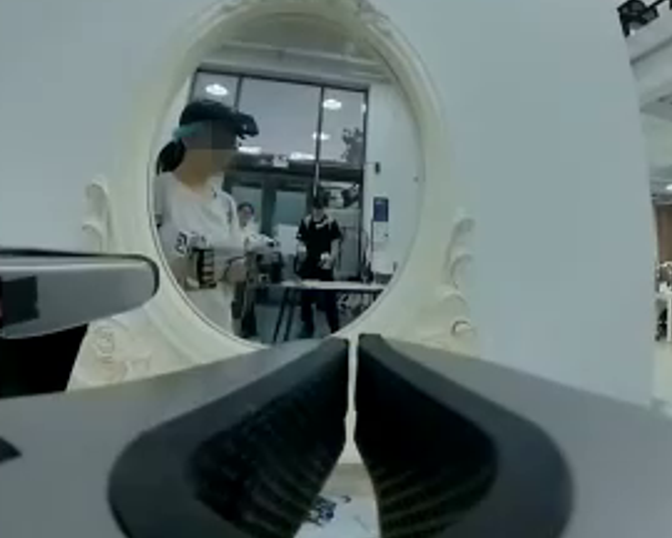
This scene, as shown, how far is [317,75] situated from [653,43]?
2.74 m

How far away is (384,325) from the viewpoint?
60.1 centimetres

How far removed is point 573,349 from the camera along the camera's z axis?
0.69 metres

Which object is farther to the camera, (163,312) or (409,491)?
(163,312)

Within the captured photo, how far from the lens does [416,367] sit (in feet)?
0.32

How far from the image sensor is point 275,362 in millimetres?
102

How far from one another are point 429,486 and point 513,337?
63.3cm

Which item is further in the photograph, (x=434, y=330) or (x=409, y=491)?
(x=434, y=330)

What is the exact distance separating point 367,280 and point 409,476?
56.6cm

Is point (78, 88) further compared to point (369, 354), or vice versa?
point (78, 88)

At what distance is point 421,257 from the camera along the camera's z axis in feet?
2.00

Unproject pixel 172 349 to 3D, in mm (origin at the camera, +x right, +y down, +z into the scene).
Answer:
(-237, 126, 551)

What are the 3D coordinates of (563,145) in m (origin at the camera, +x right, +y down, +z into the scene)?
(0.472, -0.232, 0.662)

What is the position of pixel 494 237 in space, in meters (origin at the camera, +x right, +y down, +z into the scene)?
(0.271, -0.045, 0.618)

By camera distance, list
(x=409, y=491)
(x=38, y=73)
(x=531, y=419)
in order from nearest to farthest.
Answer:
(x=531, y=419) < (x=409, y=491) < (x=38, y=73)

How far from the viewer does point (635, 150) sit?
2.430ft

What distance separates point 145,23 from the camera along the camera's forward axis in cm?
50.1

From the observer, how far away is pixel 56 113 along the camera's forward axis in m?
0.49

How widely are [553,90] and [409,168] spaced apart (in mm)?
382

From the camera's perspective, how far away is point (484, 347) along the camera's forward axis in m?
0.62

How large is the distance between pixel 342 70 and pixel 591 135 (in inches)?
22.59

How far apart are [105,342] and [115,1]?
55.4 centimetres

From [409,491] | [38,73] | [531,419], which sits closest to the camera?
[531,419]
